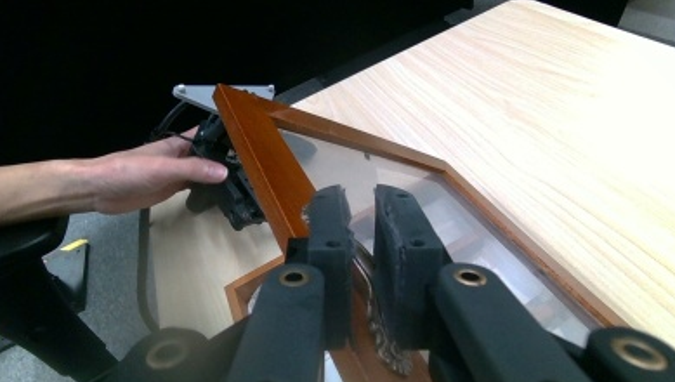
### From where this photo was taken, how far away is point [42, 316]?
0.41 meters

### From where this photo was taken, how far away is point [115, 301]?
1.26 meters

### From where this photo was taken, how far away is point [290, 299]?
0.06 meters

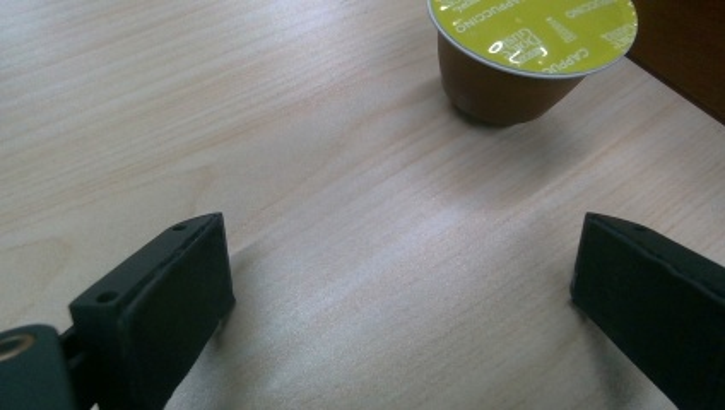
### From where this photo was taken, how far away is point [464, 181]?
0.12 meters

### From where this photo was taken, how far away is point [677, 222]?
0.11 meters

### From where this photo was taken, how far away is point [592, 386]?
0.09 meters

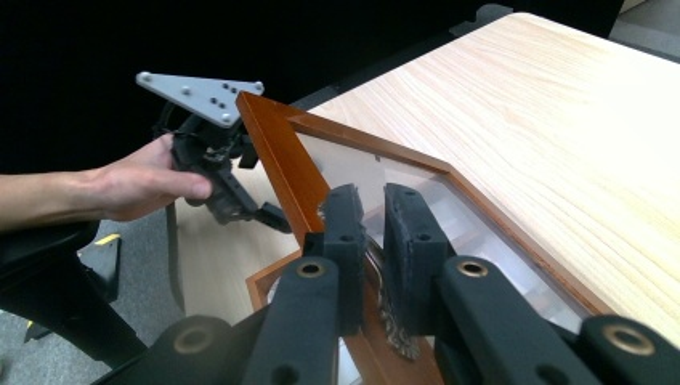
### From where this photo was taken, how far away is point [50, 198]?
0.32 meters

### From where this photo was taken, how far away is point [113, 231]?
1.56 meters

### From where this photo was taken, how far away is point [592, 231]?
0.29 meters

